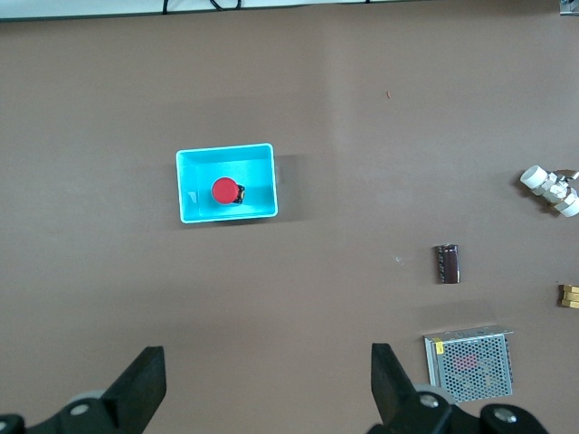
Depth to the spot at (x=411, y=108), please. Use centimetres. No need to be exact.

approximately 58 centimetres

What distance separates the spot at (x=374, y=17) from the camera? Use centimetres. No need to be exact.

approximately 58 centimetres

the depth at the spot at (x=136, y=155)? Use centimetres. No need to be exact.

approximately 59 centimetres

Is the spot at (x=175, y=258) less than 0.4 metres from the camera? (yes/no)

no

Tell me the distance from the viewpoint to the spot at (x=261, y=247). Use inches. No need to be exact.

approximately 23 inches

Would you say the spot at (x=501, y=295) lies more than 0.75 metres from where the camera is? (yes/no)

no

